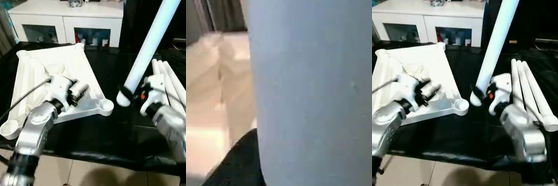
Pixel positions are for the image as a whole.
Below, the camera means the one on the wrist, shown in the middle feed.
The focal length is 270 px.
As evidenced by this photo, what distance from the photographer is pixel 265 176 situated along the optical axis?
0.07 m

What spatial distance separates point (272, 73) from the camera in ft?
0.18

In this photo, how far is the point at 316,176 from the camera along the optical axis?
0.06 meters

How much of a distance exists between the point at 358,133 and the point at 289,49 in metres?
0.02

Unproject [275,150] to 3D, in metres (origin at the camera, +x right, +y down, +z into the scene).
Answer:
(-0.001, 0.013, 0.062)

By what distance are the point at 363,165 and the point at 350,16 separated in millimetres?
31

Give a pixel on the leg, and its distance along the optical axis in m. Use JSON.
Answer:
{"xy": [342, 90], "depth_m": 0.050}

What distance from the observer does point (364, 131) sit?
53 mm

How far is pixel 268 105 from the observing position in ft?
0.20

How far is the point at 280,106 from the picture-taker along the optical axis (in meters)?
0.06

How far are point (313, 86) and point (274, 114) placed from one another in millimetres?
12

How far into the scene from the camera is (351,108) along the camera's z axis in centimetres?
5.1

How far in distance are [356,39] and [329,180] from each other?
0.03 m

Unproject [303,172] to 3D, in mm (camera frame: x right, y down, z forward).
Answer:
(5, 18, 59)

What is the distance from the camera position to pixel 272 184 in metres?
0.07
